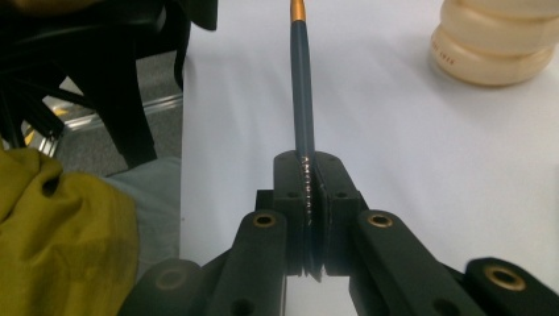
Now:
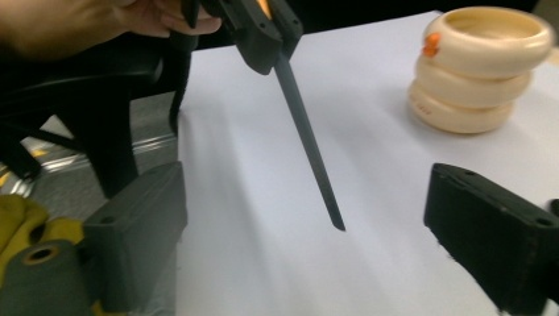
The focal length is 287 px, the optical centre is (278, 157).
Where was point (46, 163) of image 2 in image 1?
[68, 122]
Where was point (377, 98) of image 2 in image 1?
[396, 47]
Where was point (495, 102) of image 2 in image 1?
[531, 46]
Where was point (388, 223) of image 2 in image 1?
[397, 179]
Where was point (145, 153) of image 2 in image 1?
[161, 112]
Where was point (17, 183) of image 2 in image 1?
[43, 141]
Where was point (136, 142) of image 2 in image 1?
[150, 101]
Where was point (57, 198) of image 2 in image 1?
[80, 155]
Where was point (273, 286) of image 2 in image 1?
hidden
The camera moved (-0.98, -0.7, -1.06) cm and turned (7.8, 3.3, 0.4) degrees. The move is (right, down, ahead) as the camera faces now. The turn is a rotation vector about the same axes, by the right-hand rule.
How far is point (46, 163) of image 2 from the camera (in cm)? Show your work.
Match in image 1: (68, 122)
Lens distortion: small
With the camera's turn undone = (68, 122) rotated by (-7.8, -3.3, -0.4) degrees = (43, 162)
Shift in x = 43 − 46 = -3 px, too small to triangulate
Estimated depth ≈ 129.1 cm
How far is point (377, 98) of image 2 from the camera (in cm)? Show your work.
Match in image 1: (396, 47)
Lens distortion: small
With the camera's turn undone = (396, 47) rotated by (-7.8, -3.3, -0.4) degrees = (372, 91)
Shift in y = 91 − 98 = -7 px, too small to triangulate
Estimated depth ≈ 36.2 cm
